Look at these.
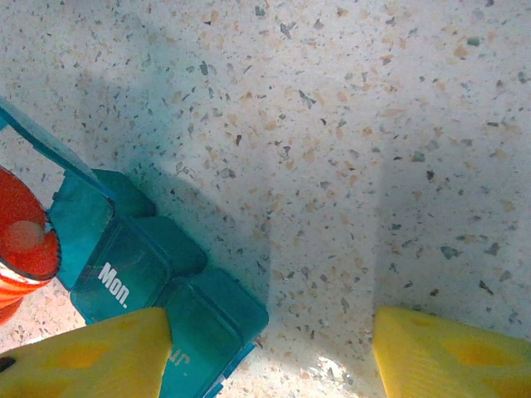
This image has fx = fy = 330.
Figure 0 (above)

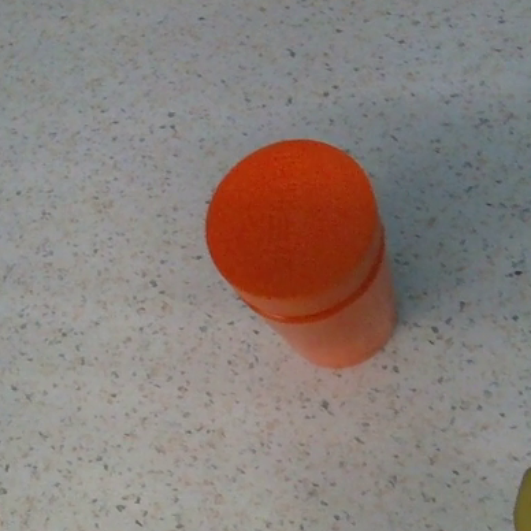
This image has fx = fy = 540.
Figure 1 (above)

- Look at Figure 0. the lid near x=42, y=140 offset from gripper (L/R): Left: 7 cm.
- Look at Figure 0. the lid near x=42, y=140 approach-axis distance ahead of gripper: 2 cm.
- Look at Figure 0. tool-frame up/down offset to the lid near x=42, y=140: Up: 5 cm.
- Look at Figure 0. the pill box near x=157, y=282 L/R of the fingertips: Left.
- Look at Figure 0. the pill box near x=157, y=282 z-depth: 10 cm.
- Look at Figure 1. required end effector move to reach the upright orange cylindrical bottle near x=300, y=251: Right: 1 cm, up: 2 cm, forward: 7 cm.
